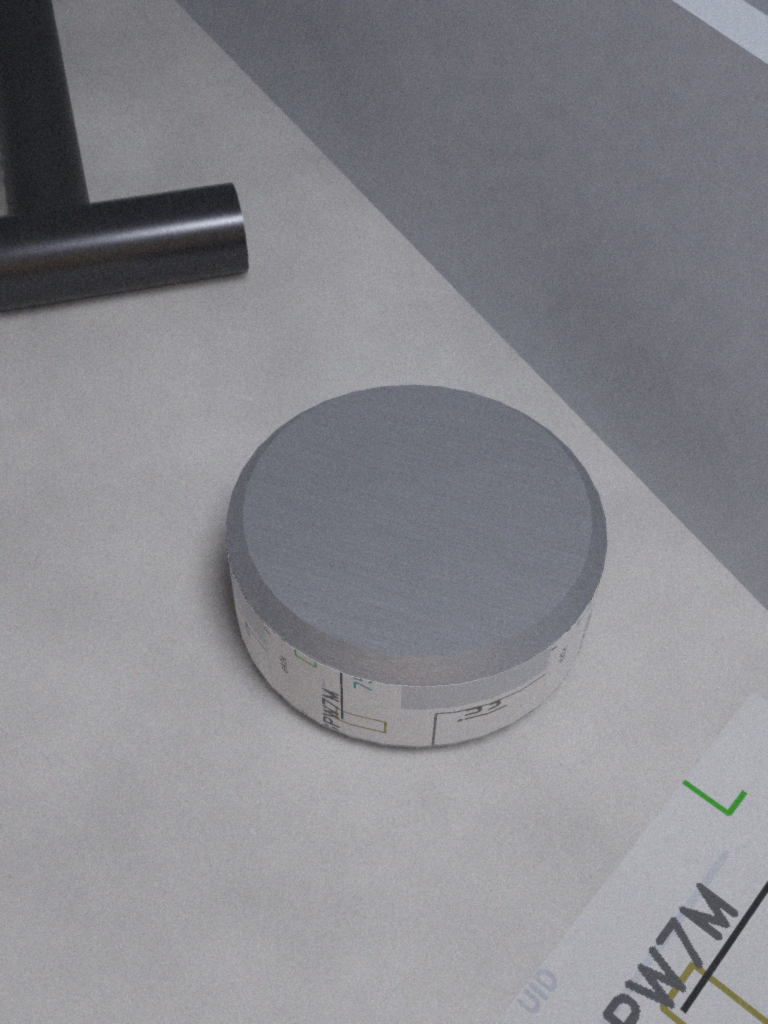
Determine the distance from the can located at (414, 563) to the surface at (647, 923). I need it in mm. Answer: 87 mm
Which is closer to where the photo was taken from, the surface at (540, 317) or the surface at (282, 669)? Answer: the surface at (282, 669)
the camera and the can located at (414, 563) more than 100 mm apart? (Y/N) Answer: Y
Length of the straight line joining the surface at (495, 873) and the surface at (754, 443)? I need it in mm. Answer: 111 mm
